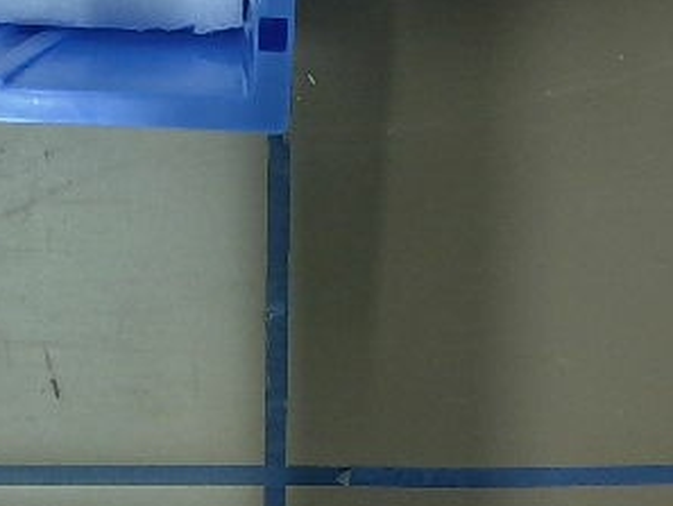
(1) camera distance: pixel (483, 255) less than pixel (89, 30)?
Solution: no
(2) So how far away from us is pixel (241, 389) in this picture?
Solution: The camera is 50.6 centimeters from pixel (241, 389).
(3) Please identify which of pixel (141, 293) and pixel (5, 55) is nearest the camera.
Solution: It's pixel (5, 55).
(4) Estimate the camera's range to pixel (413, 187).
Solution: The depth is 48.1 centimeters.
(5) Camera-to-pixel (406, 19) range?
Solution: 45.5 centimeters, roughly.
